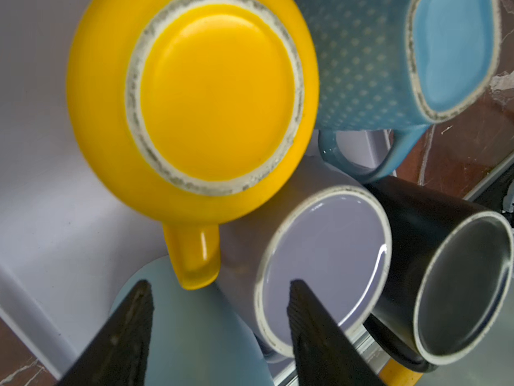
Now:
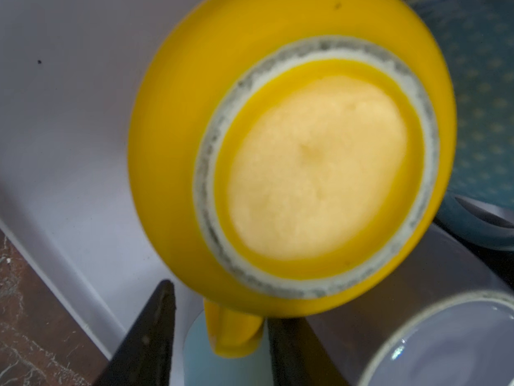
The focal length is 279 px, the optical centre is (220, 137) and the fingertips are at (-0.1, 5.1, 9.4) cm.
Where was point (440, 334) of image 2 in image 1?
[318, 224]
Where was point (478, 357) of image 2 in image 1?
[347, 239]
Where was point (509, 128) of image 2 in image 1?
[352, 69]
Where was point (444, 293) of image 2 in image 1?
[319, 189]
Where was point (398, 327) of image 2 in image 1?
[286, 217]
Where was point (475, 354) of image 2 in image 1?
[344, 237]
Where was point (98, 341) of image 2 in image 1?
[13, 324]
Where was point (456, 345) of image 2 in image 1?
[330, 231]
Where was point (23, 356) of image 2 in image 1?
out of view
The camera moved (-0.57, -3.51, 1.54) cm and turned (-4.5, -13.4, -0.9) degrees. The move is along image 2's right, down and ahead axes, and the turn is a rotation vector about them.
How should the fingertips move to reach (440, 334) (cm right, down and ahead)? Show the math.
In image 1: (318, 224)
Lens distortion: small
With the camera's turn undone = (318, 224) rotated by (4.5, 13.4, 0.9) degrees = (395, 211)
Parallax in y = 211 - 334 = -123 px
Pixels from centre = 211 - 137 = 74 px
Depth = (focal length · move down - pixels from centre · move ahead) / parallax = (279 · (-3.51) - 74 · 1.54) / (-123) = (-979.29 - 113.96) / (-123) = -1093.25 / (-123) = 8.9 cm
Right of the camera ≈ 7.0 cm
Down from the camera ≈ 5.9 cm
From the fingertips = (right, down, depth) - fingertips = (7.0, 5.9, 8.9) - (-0.1, 5.1, 9.4) = (7.1, 0.8, -0.5) cm
Between the fingers? no
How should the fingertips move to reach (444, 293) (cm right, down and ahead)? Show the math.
In image 1: (319, 189)
Lens distortion: small
With the camera's turn undone = (319, 189) rotated by (4.5, 13.4, 0.9) degrees = (398, 174)
Parallax in y = 174 - 293 = -119 px
Pixels from centre = 174 - 137 = 37 px
Depth = (focal length · move down - pixels from centre · move ahead) / parallax = (279 · (-3.51) - 37 · 1.54) / (-119) = (-979.29 - 56.98) / (-119) = -1036.27 / (-119) = 8.7 cm
Right of the camera ≈ 7.0 cm
Down from the camera ≈ 4.6 cm
From the fingertips = (right, down, depth) - fingertips = (7.0, 4.6, 8.7) - (-0.1, 5.1, 9.4) = (7.1, -0.5, -0.7) cm
Between the fingers? no
